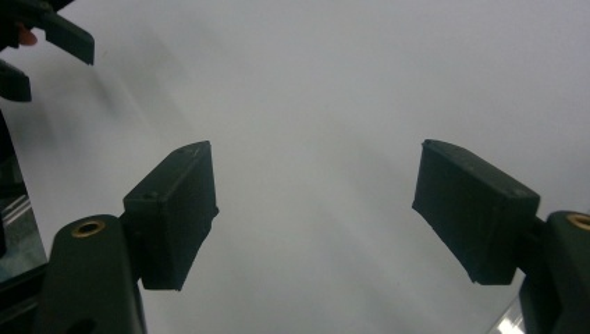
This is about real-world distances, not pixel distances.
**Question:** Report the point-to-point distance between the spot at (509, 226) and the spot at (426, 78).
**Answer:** 0.184m

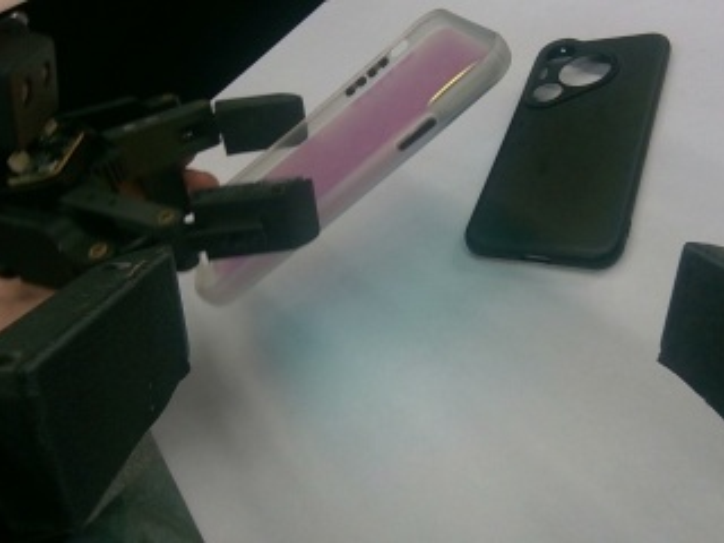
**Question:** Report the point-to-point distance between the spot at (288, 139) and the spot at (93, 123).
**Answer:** 0.083m

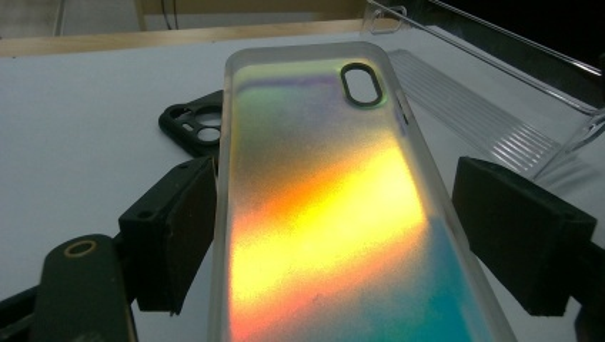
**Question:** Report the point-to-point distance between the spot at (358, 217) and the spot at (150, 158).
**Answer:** 0.194m

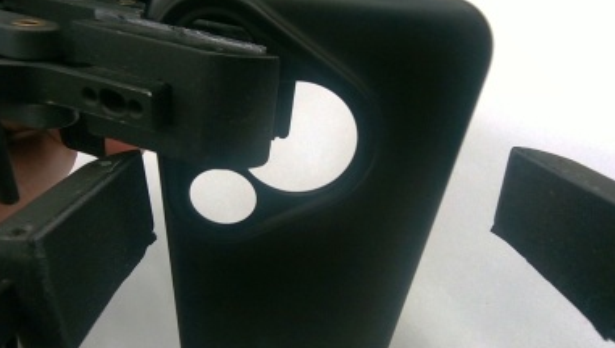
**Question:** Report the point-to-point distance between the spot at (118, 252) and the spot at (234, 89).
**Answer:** 0.045m

